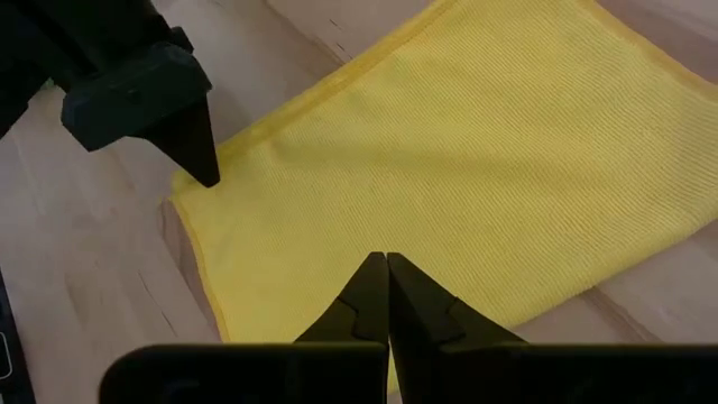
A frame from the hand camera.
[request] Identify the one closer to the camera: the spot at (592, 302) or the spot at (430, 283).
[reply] spot at (430, 283)
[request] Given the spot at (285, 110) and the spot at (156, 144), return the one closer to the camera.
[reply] spot at (156, 144)
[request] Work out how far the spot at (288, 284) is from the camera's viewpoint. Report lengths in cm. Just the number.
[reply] 23.1
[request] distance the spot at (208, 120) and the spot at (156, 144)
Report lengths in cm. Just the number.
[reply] 3.5
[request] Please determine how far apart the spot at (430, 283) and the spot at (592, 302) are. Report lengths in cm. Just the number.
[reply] 14.0
